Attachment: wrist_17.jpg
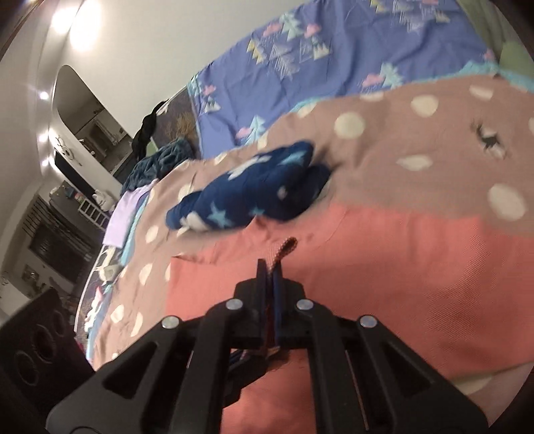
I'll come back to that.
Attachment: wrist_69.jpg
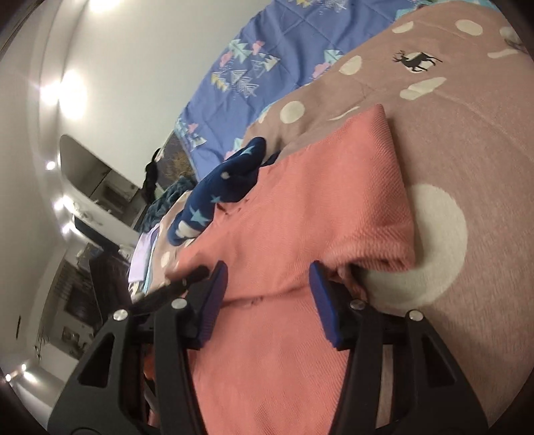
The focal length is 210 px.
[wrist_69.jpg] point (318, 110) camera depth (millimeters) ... 429
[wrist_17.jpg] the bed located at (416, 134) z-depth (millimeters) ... 316
